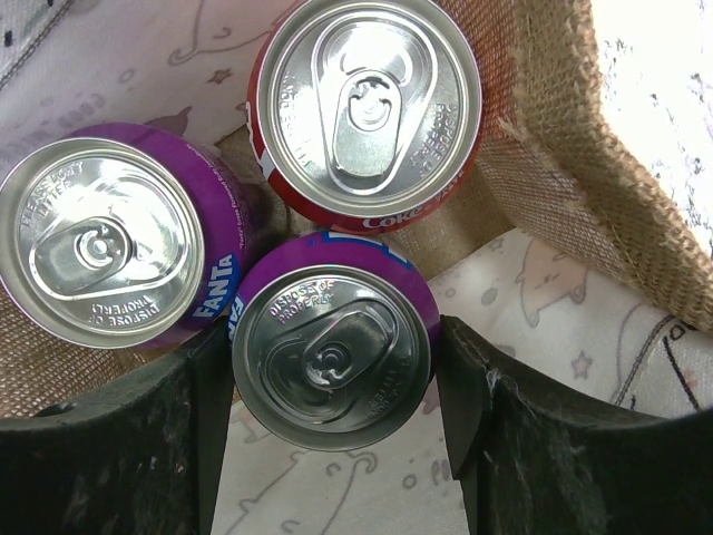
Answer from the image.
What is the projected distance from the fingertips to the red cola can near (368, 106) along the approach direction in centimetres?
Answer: 1.5 centimetres
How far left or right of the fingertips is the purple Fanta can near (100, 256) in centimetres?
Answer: left: 5.8 centimetres
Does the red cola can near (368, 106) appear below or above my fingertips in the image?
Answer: above
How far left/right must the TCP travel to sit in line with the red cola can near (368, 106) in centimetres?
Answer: right: 0.9 centimetres
